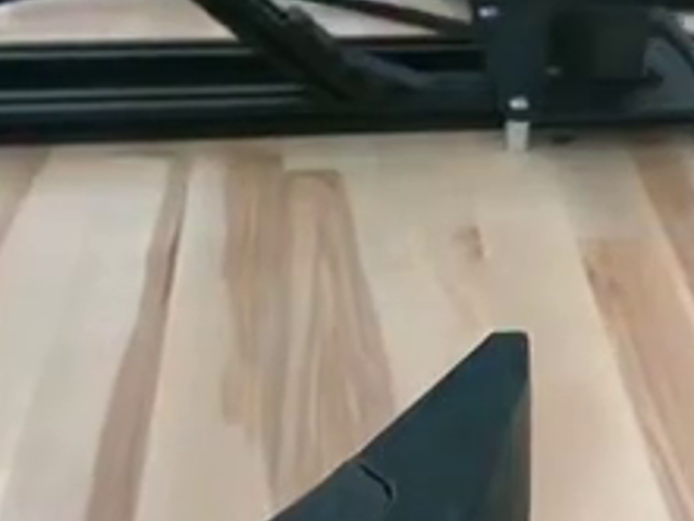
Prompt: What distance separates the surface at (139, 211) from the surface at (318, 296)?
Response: My estimate is 10.1 cm.

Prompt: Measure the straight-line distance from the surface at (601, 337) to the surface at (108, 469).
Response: Approximately 18.8 cm.

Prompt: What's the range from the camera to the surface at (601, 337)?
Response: I'd say 40.6 cm.

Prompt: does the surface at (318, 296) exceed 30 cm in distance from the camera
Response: Yes.

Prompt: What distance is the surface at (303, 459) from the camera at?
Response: The depth is 36.7 cm.

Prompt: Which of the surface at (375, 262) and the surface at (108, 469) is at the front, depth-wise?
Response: I'd say the surface at (108, 469).

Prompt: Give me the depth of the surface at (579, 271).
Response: Approximately 43.8 cm.

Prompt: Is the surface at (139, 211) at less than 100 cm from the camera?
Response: Yes.

